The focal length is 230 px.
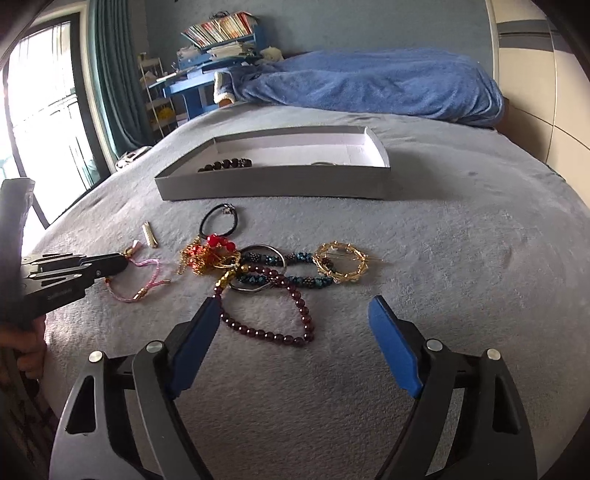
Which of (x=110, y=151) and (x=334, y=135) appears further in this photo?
(x=110, y=151)

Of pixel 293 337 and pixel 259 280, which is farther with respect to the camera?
pixel 259 280

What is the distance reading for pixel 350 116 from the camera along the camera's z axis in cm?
61.8

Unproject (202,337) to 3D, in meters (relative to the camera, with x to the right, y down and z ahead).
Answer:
(-0.039, 0.041, 0.086)

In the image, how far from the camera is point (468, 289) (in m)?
0.127

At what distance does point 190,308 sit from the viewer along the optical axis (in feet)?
0.465

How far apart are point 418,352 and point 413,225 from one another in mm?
153

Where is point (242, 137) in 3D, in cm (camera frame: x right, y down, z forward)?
(-9.4, -19.6, 38.9)

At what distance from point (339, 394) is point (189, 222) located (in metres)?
0.215

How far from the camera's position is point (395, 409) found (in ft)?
0.264

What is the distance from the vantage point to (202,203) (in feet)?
0.847

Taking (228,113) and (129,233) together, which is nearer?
(129,233)

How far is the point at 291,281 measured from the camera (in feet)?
0.503

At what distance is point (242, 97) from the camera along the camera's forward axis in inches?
36.49

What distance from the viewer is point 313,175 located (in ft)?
0.729

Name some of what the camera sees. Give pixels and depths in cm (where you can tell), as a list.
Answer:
- bright window (40, 122)
- blue desk (192, 88): 131.5 cm
- grey bedspread (460, 258): 15.0 cm
- rumpled blue blanket (368, 81): 75.2 cm

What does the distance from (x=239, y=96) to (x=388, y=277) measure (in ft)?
3.682

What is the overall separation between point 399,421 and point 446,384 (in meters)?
0.053
